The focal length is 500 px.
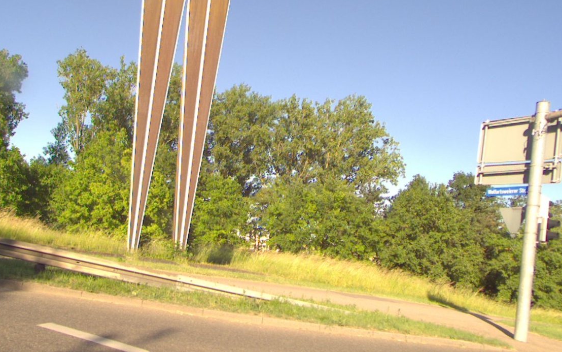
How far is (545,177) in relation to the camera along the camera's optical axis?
42.4 feet

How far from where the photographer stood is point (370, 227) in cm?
5856

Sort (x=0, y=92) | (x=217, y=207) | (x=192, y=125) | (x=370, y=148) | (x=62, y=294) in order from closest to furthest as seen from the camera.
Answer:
(x=62, y=294), (x=192, y=125), (x=217, y=207), (x=0, y=92), (x=370, y=148)

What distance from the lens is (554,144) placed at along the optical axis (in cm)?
1296

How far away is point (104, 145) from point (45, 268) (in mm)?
48252

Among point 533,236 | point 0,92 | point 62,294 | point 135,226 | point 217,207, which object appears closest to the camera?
point 62,294

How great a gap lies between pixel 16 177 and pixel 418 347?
181 feet

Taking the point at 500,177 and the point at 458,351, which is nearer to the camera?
the point at 458,351

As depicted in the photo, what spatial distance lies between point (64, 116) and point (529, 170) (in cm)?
7412

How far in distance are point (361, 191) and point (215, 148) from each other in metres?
22.5

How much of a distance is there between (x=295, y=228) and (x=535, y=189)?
44.4 meters

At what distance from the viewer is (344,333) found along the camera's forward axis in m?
8.50

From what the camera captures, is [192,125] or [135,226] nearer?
[135,226]

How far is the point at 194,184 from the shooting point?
70.6ft

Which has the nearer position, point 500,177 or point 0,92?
point 500,177

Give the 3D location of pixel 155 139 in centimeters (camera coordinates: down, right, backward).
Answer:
(-152, -540, -2141)

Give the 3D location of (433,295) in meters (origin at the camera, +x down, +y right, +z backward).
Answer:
(5.38, 7.04, -23.65)

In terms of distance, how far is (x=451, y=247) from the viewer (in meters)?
59.1

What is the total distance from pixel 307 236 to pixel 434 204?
1694 cm

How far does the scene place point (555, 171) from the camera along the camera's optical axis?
12673 millimetres

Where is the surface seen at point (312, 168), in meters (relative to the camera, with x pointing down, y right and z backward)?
(-0.94, 4.52, -74.72)

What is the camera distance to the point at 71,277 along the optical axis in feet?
29.4

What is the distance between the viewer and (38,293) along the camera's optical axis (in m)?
7.67
